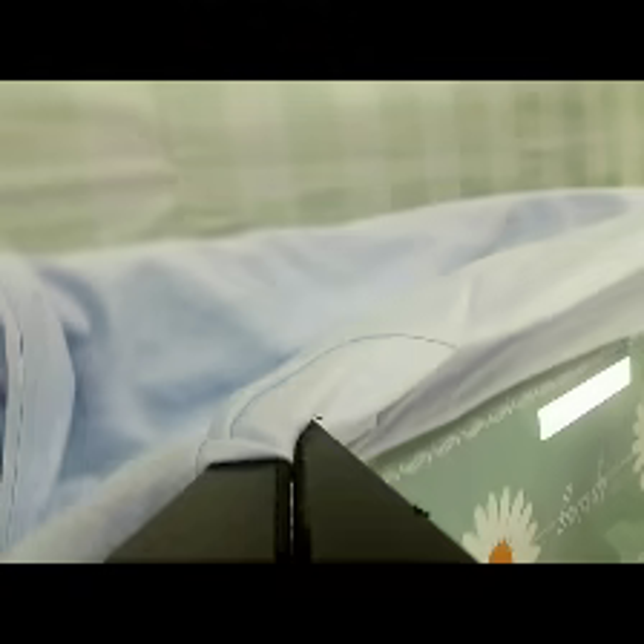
Point (478, 202) has a depth from the camera of 48.6 cm.
With point (21, 191) set to zero depth, point (323, 136) sits at 11.0 cm.
Between point (444, 119) and point (323, 136), the distance is 11.5 cm.
Of the two, point (487, 432) and point (556, 507), the farther is point (556, 507).
Depth-wise, of point (539, 418) and point (444, 119), the nearer is point (444, 119).
